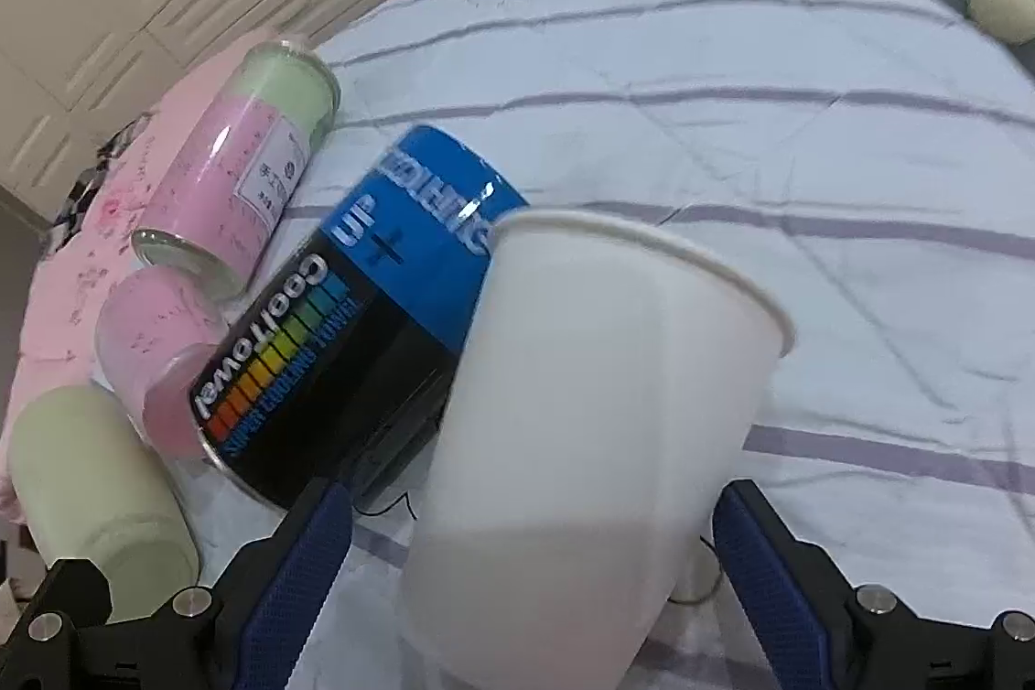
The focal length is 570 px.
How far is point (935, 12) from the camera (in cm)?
16.7
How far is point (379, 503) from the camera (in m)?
0.169
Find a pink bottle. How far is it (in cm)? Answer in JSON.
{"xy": [216, 207], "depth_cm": 22.3}
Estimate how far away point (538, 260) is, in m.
0.100
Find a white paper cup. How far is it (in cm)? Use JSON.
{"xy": [618, 355], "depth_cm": 9.3}
